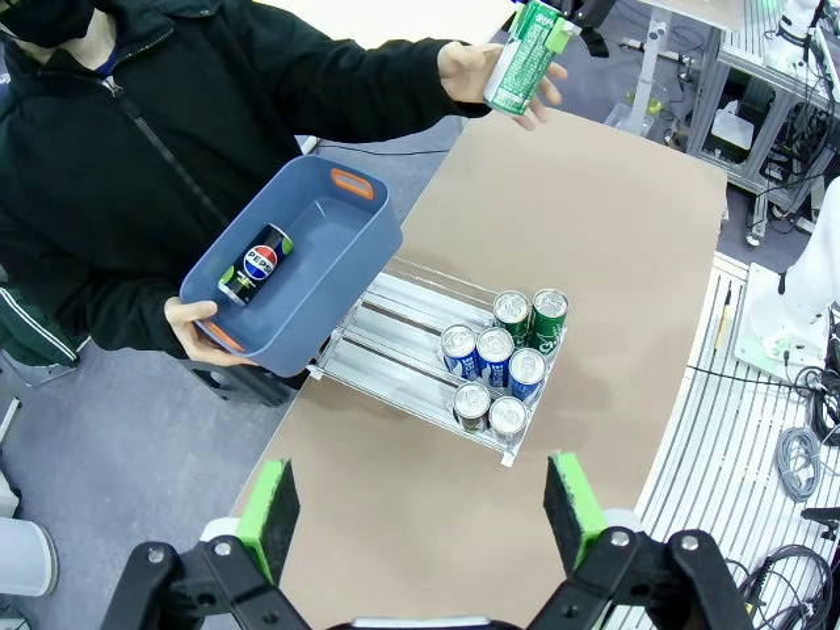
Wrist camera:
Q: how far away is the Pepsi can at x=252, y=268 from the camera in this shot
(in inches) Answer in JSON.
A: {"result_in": 24.3}
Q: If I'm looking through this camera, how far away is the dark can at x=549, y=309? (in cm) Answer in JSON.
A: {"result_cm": 65.0}
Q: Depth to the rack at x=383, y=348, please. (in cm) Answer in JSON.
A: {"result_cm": 82.0}
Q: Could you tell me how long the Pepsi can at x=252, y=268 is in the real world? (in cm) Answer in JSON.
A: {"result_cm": 11.9}
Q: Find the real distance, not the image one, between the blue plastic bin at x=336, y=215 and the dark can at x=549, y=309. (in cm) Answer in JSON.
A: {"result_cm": 34.2}
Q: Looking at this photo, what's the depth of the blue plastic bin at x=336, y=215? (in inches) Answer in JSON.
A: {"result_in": 27.3}
